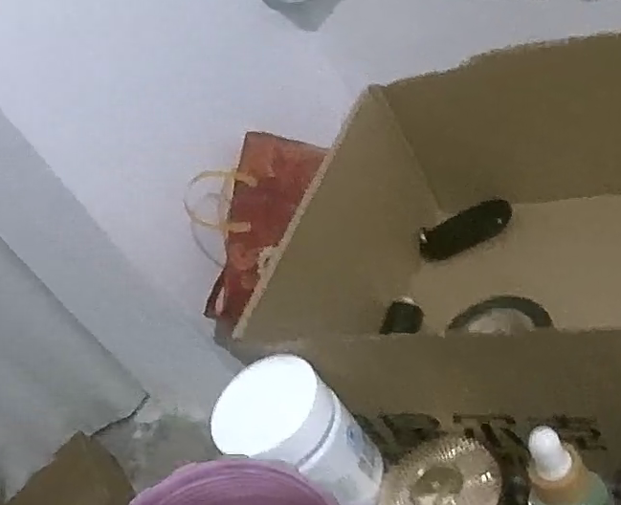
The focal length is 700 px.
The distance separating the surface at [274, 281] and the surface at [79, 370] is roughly 100 cm.
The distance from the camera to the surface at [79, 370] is 124 cm.
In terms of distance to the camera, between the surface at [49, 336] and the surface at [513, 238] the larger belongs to the surface at [49, 336].
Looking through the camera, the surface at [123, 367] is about 131 cm away.
